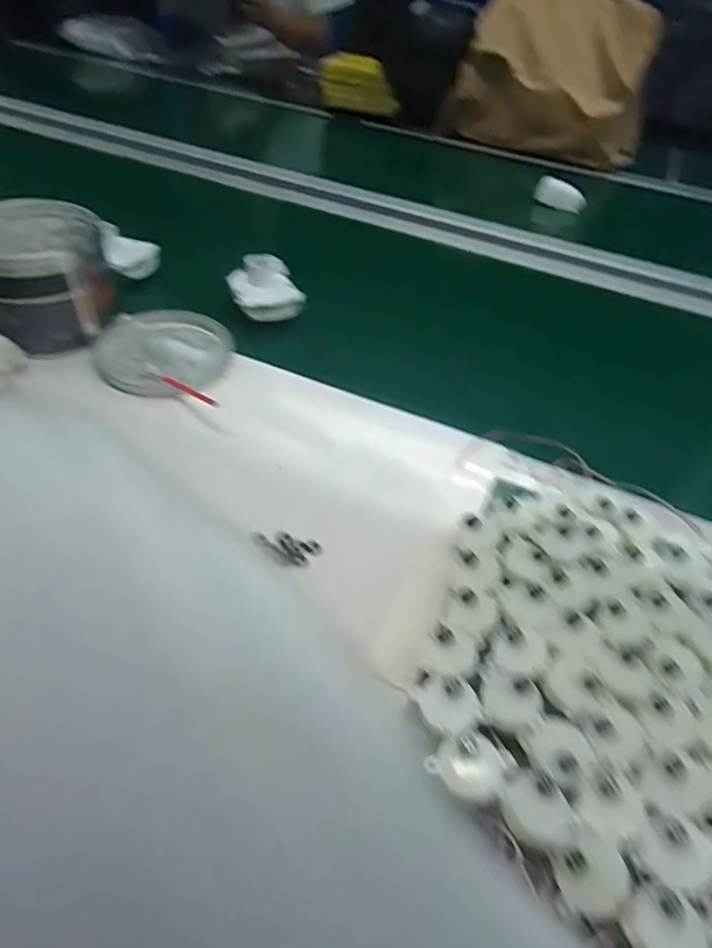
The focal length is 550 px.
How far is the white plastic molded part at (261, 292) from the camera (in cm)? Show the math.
Endpoints: (230, 293), (304, 293)
Real span ≈ 8.5 cm
Apparent span = 304 - 230 = 74 px
Depth = focal length × real span / apparent span = 550 × 8.5 / 74 = 63.2 cm
